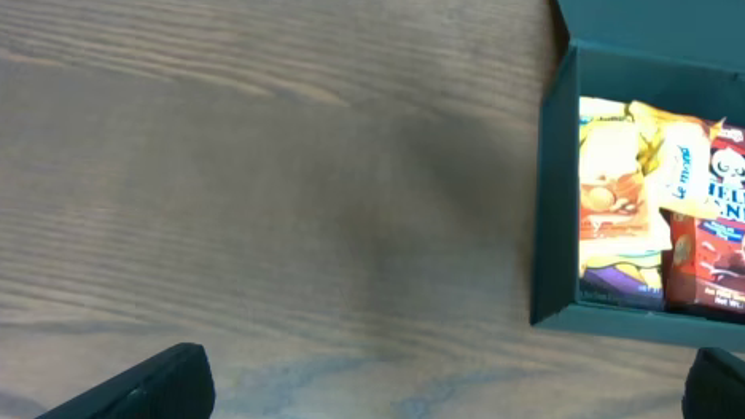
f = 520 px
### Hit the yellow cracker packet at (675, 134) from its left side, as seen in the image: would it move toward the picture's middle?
no

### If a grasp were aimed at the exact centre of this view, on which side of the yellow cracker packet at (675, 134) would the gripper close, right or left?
left

